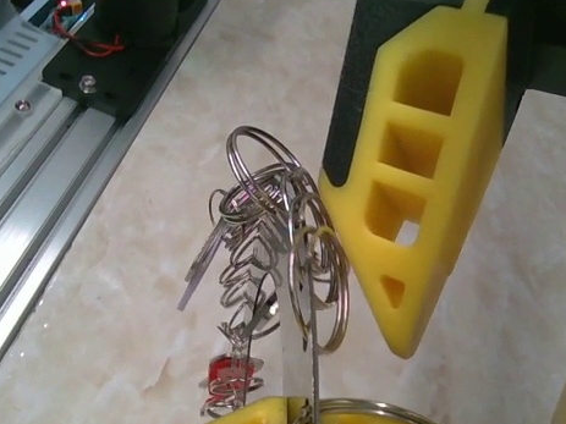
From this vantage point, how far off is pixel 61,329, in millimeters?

281 mm

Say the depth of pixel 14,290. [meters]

0.286 m

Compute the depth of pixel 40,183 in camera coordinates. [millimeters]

329 mm

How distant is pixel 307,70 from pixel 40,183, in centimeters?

27.3 cm

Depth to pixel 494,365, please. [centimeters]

36.2 cm

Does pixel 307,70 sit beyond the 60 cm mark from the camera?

no

